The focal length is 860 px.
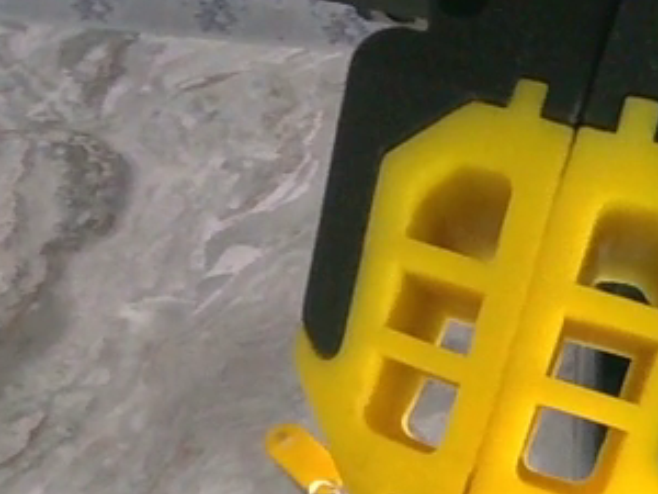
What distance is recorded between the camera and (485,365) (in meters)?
0.10

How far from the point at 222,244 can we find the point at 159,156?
0.321ft

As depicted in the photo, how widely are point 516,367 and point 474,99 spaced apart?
0.097 feet

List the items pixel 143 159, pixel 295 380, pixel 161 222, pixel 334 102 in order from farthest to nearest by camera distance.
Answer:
pixel 334 102 → pixel 143 159 → pixel 161 222 → pixel 295 380

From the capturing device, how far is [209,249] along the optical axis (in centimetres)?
52.6

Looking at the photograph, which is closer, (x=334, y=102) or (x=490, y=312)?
(x=490, y=312)

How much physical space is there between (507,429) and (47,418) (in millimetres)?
388

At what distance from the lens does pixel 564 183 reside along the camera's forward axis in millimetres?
91

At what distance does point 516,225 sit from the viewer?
0.09 metres

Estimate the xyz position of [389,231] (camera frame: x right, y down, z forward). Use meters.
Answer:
(0.007, -0.002, 0.098)

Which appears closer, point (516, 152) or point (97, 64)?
point (516, 152)

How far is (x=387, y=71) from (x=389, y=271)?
0.02 meters

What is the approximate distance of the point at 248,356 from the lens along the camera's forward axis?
46.7 centimetres

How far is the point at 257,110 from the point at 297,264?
0.508 ft

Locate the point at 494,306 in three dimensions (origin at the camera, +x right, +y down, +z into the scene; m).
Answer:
(0.018, 0.007, 0.095)

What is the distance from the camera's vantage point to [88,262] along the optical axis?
0.52 metres

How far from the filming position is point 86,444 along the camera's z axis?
0.43 meters

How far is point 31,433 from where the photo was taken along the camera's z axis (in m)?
0.43

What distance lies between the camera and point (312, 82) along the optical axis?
0.65 m

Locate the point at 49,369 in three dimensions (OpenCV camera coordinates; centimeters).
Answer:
(-15.3, 6.7, 46.2)

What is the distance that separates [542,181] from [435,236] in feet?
0.05

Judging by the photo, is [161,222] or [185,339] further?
[161,222]

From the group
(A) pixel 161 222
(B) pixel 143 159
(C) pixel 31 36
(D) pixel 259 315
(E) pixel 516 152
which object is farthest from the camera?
(C) pixel 31 36
